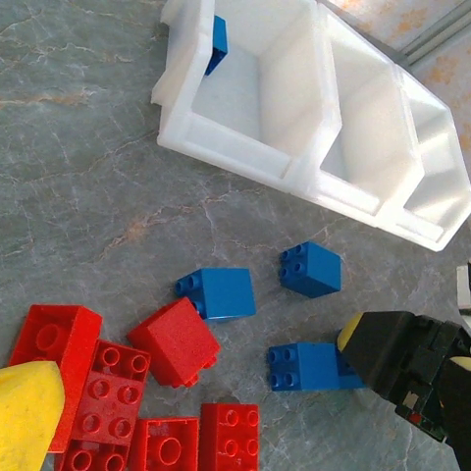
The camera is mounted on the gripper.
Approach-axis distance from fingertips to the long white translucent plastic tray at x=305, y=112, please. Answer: 26.5 cm
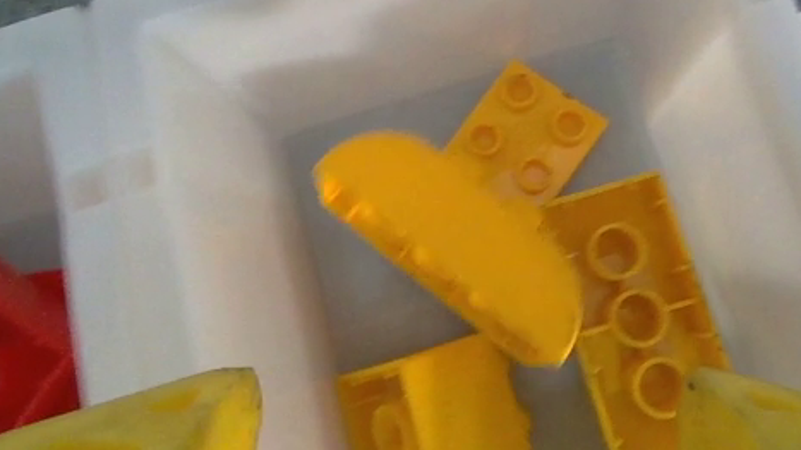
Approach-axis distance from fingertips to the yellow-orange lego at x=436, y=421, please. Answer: 3.6 cm
